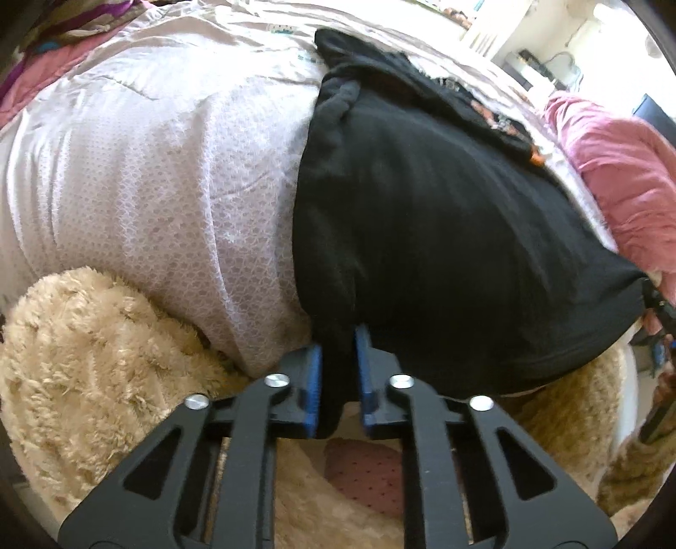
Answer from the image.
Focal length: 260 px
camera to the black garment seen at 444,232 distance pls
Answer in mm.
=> 139 mm
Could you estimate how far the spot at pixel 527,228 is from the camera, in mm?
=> 181 mm
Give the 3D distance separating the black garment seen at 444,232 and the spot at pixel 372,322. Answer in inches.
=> 2.6 in
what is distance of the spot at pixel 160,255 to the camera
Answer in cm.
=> 10.1 cm
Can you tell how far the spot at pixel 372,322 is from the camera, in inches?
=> 4.8 in
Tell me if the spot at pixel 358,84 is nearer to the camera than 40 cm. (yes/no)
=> yes
